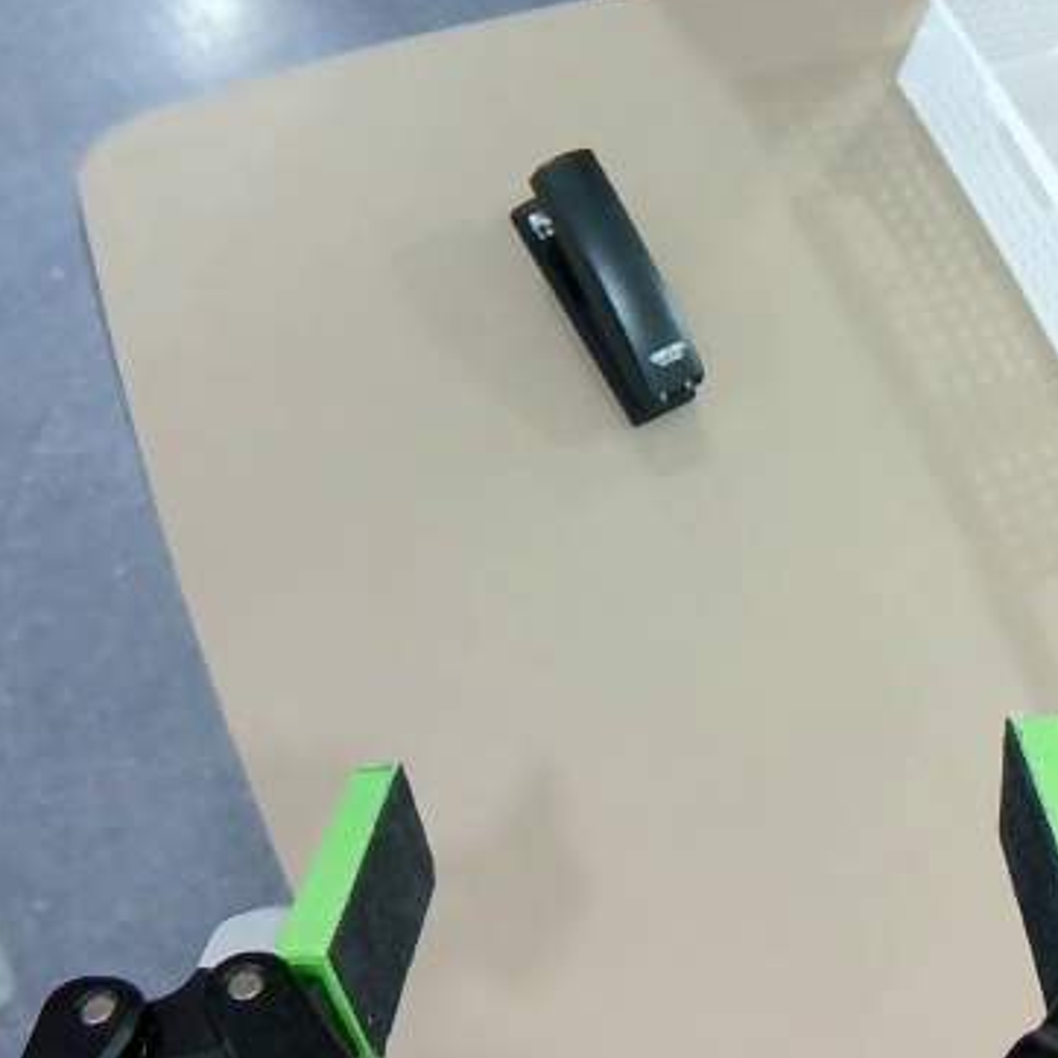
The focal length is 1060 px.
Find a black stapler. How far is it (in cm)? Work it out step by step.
Pixel: (585, 246)
Endpoints: (543, 168), (673, 406)
Size in the image = sqrt((673 - 543)^2 + (406 - 168)^2) = 271 px
Real size: about 11.6 cm
Distance = focal length * real size / size in the image = 1060 * 11.6 / 271 = 45.4 cm
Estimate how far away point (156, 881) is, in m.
1.176
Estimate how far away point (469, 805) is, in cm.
40.8
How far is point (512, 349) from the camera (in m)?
0.470
